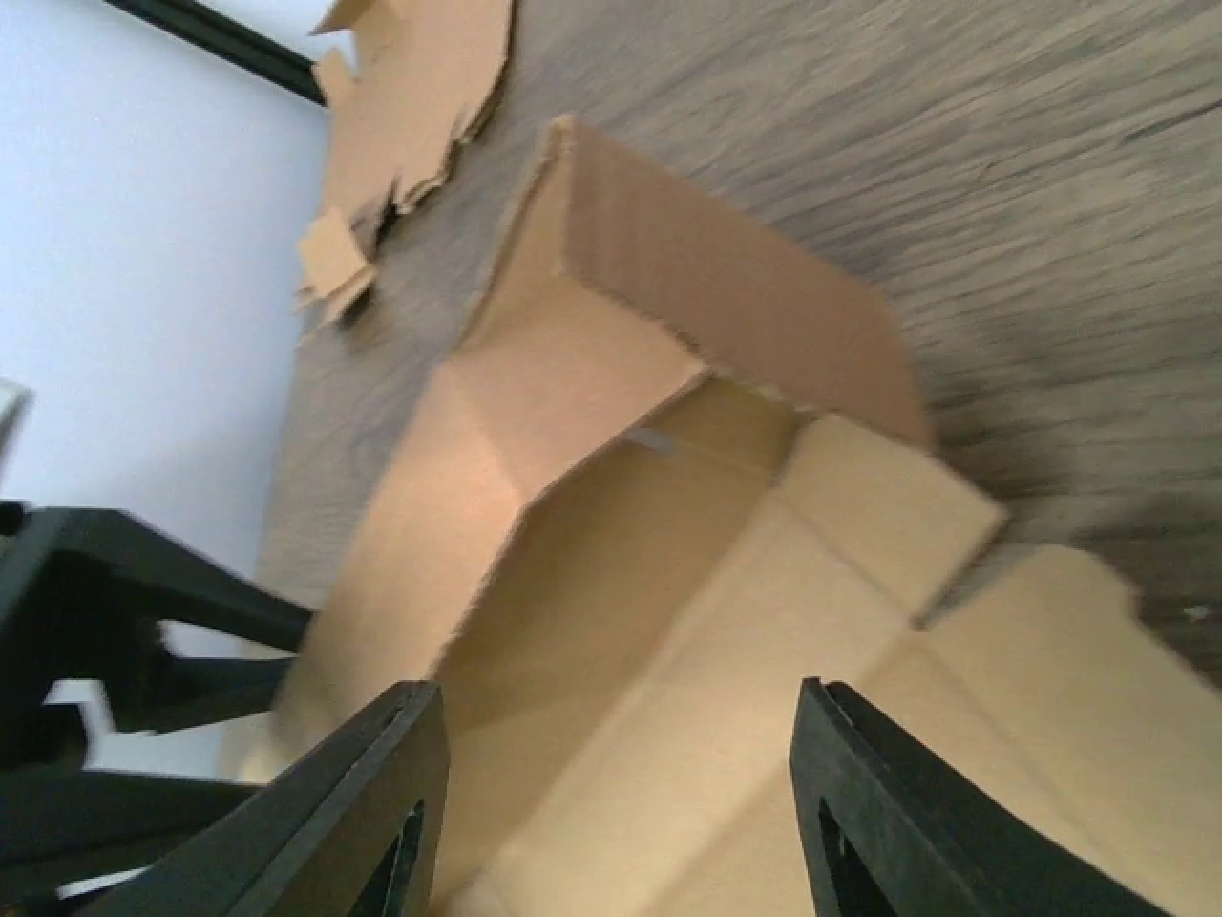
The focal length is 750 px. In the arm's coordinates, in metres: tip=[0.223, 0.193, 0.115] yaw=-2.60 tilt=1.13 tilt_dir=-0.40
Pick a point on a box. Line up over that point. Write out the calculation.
Box: pixel (663, 501)
Where the gripper would land: (1009, 740)
Error right in the picture ≈ -0.054 m
Error up in the picture ≈ 0.057 m
Picture right, in the arm's axes = (cos(yaw), sin(yaw)) = (cos(-2.60), sin(-2.60)) = (-0.857, -0.516)
Picture up, in the arm's axes = (-sin(yaw), cos(yaw)) = (0.516, -0.857)
Move = error right * picture right + error up * picture up = -0.054 * (-0.857, -0.516) + 0.057 * (0.516, -0.857) = (0.076, -0.021) m
New position = tip + move = (0.223, 0.193) + (0.076, -0.021) = (0.299, 0.172) m
Distance to move = sqrt(0.076^2 + (-0.021)^2) = 0.079 m
Lined up already (within 0.02 m)? 0.079 >= 0.02, so no
